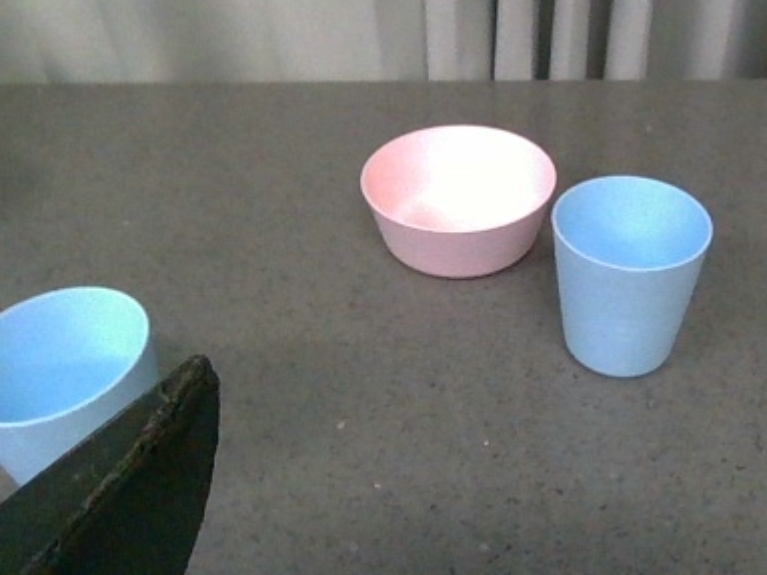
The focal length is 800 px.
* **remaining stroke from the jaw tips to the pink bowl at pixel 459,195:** 0.397 meters
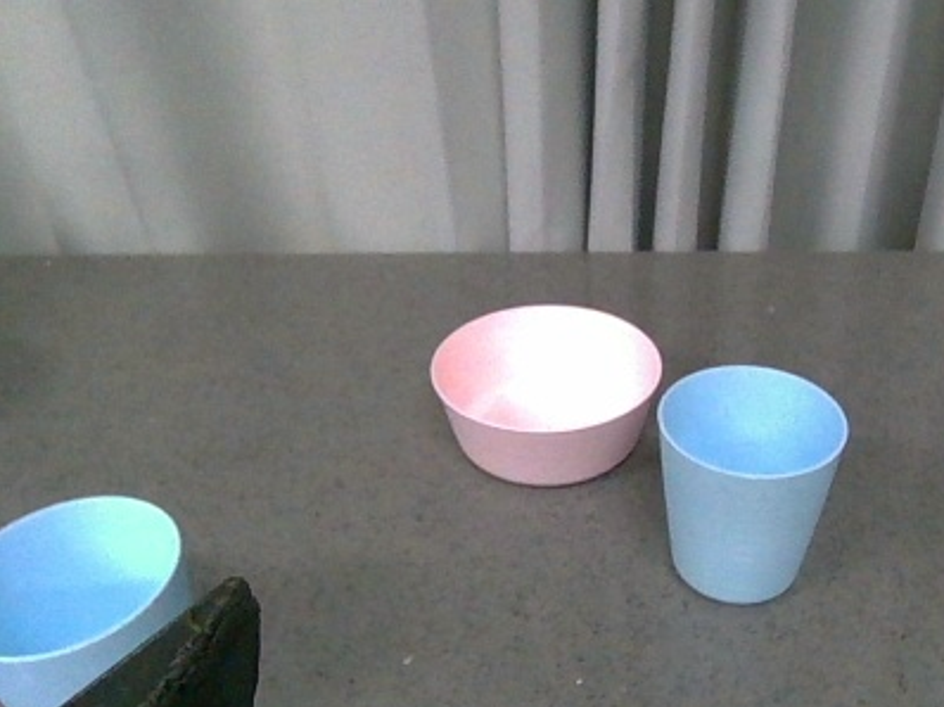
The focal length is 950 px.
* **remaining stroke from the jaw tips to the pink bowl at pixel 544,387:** 0.397 meters
